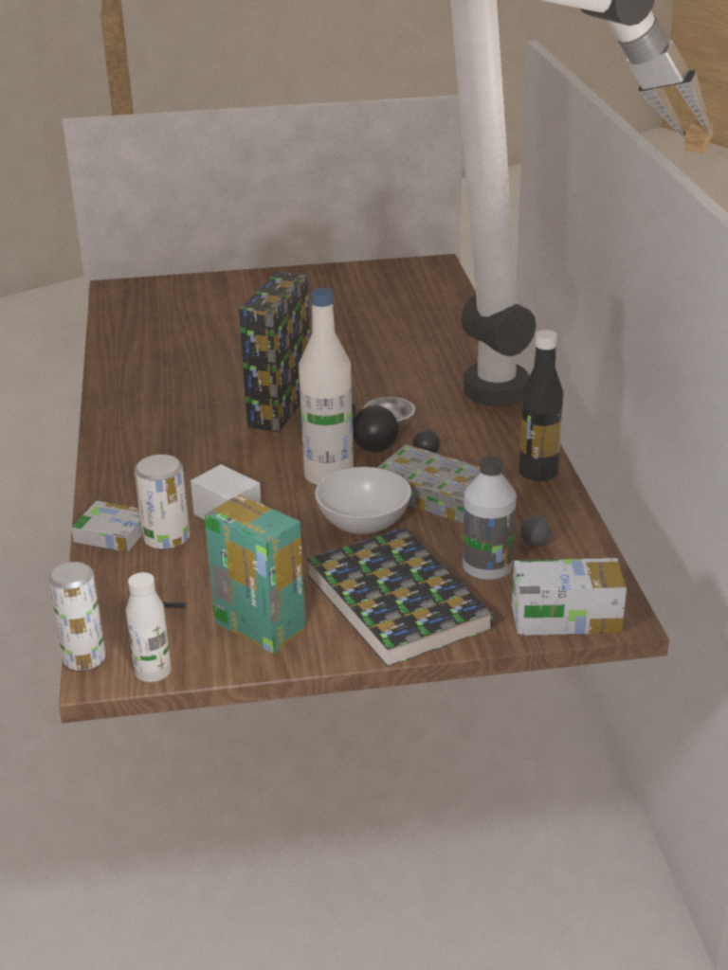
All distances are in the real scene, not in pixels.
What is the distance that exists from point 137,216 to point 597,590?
141.6cm

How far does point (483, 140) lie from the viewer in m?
1.973

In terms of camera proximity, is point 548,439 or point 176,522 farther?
point 548,439

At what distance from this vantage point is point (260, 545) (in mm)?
1586

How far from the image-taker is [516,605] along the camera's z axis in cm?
169.5

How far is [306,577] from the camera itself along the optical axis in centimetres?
180.6

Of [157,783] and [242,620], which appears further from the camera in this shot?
[157,783]

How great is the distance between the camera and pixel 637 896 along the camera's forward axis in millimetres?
2157

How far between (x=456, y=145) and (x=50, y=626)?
1.309 meters

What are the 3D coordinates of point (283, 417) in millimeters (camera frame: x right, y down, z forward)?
(-131, -111, 2161)

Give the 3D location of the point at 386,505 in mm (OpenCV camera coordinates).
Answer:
(33, 30, 1937)

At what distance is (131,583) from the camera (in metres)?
1.566

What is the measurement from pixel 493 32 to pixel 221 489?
2.493 feet

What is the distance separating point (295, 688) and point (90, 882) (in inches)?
31.44

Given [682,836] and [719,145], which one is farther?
[719,145]

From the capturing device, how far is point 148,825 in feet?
7.582

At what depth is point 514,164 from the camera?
210.14 inches
